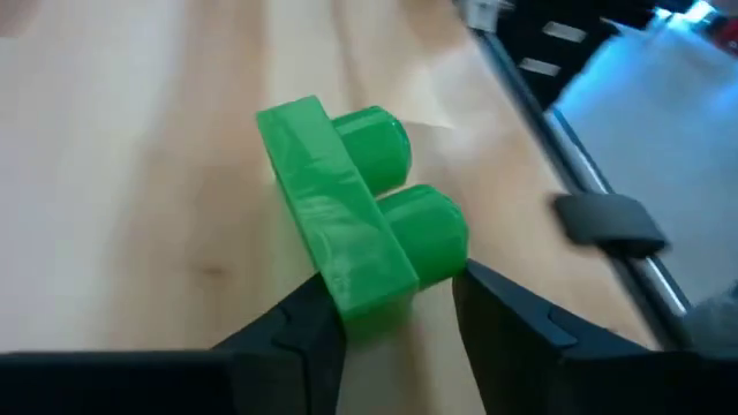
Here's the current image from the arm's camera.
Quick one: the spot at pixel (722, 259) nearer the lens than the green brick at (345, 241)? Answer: no
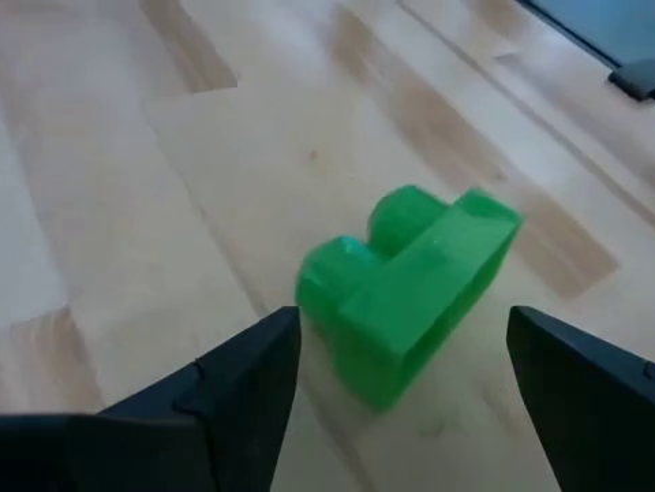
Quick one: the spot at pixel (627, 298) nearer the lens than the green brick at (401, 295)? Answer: no
